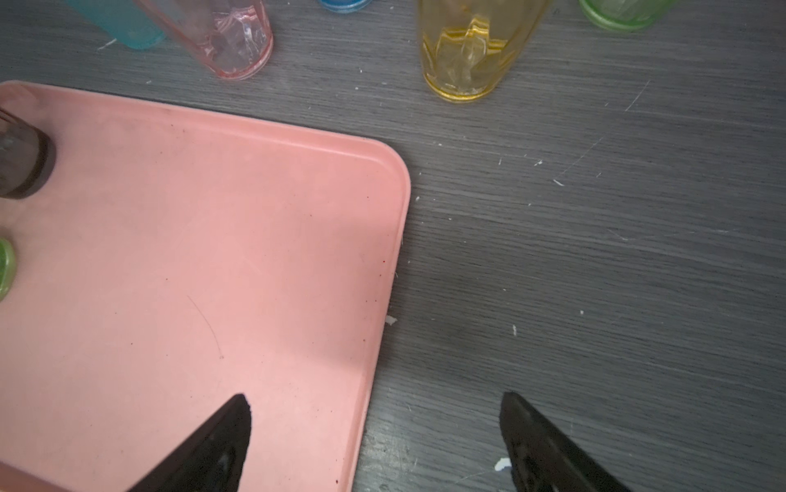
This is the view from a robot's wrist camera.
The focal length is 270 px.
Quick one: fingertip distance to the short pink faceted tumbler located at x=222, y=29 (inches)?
~9.3 in
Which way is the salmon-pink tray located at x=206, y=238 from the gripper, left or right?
left
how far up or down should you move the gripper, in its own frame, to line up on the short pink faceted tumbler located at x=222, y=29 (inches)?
up by 5.0 in
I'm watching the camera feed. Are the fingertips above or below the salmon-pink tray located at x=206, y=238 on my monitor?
below
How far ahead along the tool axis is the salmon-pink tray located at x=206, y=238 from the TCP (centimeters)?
~12.5 cm
